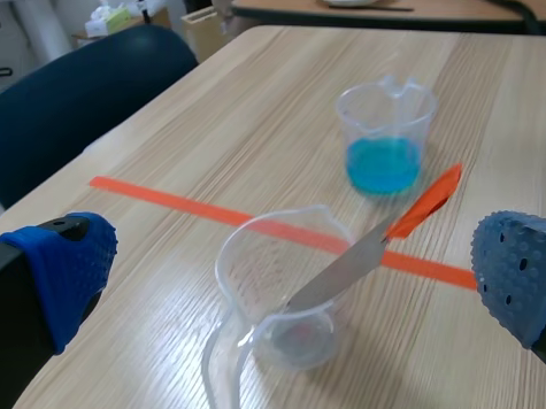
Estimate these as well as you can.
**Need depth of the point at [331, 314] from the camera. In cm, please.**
Around 35.3cm.

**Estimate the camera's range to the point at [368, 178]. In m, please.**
Around 0.456m.

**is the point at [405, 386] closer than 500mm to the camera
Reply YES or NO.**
YES.

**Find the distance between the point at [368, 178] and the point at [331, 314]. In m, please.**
Around 0.159m.

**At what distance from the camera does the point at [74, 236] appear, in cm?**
Around 9.6cm.

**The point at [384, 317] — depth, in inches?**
Around 13.8in.

